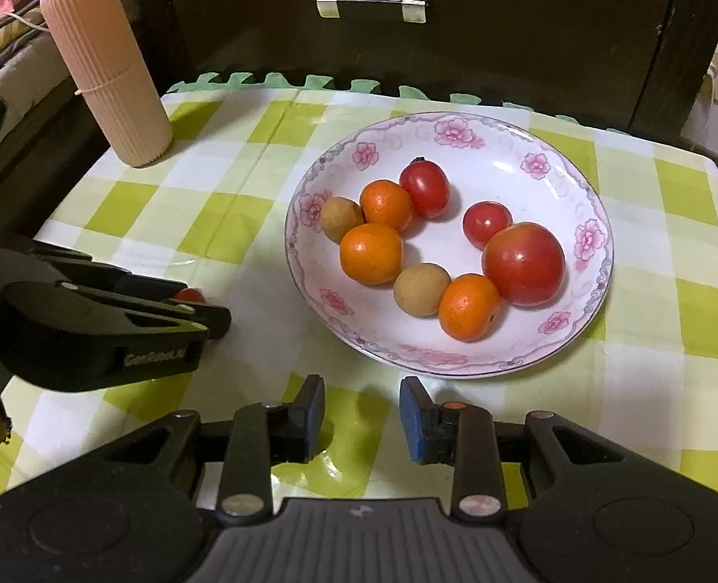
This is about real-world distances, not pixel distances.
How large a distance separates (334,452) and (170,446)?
0.426ft

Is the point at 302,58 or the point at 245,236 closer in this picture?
the point at 245,236

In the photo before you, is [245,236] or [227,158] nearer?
[245,236]

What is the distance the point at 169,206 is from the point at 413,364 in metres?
0.227

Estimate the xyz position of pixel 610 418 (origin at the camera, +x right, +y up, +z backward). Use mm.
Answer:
(133, -67, -176)

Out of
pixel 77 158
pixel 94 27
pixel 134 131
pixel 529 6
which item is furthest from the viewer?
pixel 77 158

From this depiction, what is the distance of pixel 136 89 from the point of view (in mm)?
256

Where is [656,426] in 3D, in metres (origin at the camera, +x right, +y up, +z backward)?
(0.163, -0.074, -0.168)

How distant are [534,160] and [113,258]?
307 millimetres

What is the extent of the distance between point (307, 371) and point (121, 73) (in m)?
0.260

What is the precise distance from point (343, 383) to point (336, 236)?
81 millimetres

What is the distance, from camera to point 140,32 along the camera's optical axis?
0.353 m

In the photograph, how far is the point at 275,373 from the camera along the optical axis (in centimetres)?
21.4

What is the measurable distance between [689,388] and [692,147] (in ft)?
0.787

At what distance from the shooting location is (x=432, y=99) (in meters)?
0.332

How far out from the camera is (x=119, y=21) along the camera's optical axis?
20.8 cm

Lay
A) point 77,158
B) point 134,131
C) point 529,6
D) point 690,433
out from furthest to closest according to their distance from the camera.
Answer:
1. point 77,158
2. point 134,131
3. point 529,6
4. point 690,433

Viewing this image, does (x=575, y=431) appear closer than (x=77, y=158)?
Yes

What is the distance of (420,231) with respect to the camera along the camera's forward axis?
0.794 feet

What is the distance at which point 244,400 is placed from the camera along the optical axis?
0.678 feet

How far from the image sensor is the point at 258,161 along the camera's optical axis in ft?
0.981

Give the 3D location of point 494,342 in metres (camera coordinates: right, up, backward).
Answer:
(0.068, -0.025, -0.193)

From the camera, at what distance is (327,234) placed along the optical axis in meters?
0.230
